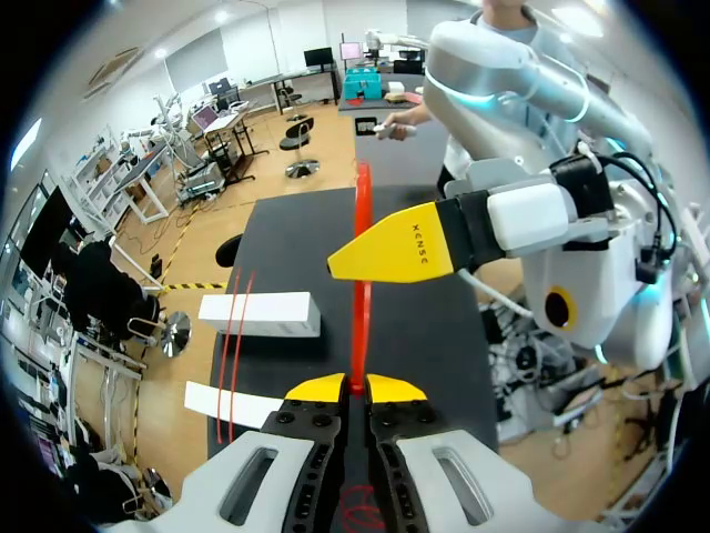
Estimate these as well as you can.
What's the depth to the spot at pixel 335,354? Around 0.51 m
Point to any white blocks, then give the depth in m. 262,312, 0.45 m
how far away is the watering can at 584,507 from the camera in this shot I'd need a view that shows the watering can, and this one doesn't.
